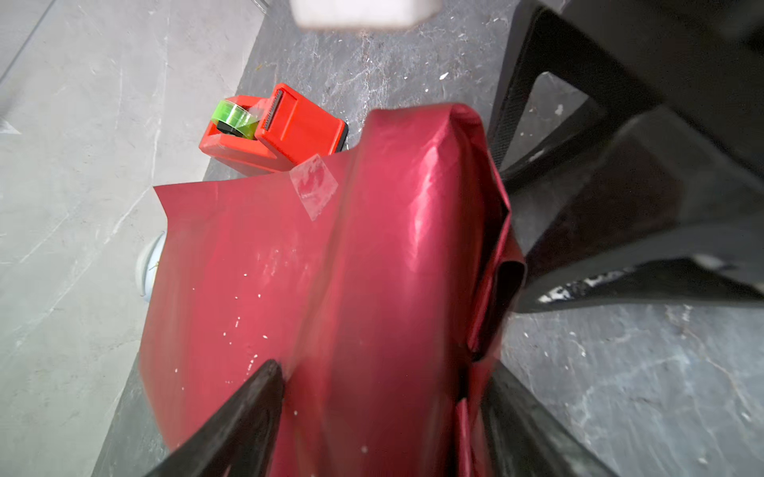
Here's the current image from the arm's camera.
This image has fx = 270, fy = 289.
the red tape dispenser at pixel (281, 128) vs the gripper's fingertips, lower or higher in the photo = higher
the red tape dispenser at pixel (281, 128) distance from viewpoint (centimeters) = 21
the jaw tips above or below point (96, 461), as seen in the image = above
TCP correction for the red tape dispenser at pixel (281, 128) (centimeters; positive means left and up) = (8, 6)
